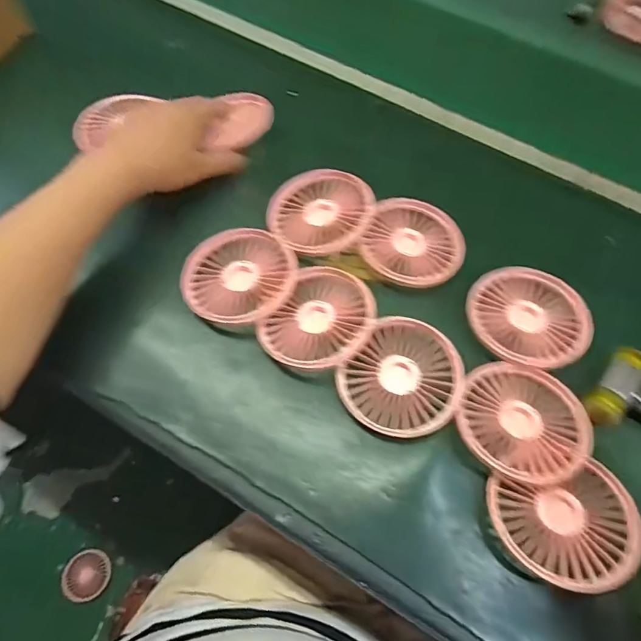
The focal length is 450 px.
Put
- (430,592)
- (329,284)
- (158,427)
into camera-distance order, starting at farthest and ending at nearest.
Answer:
(329,284) > (158,427) > (430,592)

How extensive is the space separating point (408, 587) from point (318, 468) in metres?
0.093

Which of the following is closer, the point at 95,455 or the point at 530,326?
the point at 530,326

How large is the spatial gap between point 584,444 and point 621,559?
0.070 meters

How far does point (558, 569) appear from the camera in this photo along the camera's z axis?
277 mm

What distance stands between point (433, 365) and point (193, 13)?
0.466m

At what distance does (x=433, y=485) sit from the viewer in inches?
12.27

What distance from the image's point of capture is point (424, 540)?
0.300 metres

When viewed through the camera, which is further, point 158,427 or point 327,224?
point 327,224

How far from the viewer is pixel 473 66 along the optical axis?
0.609 meters

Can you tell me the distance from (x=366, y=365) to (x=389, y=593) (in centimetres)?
15.0

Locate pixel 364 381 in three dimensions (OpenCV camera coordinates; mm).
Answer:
(33, 45, 333)

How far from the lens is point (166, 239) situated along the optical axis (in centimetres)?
42.6

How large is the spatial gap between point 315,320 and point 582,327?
206mm

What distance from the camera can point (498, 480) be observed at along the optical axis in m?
0.306

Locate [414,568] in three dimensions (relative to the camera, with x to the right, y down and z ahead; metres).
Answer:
(0.061, 0.162, 0.294)

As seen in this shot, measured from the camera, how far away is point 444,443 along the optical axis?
0.319 metres

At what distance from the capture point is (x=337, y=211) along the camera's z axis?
390 mm

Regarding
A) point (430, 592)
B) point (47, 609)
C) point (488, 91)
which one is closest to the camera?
point (430, 592)

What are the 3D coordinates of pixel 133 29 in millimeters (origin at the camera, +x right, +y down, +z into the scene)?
(-212, -329, 510)

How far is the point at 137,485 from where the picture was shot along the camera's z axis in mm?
973

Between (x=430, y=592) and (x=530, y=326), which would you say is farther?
(x=530, y=326)

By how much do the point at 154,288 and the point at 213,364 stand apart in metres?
0.123
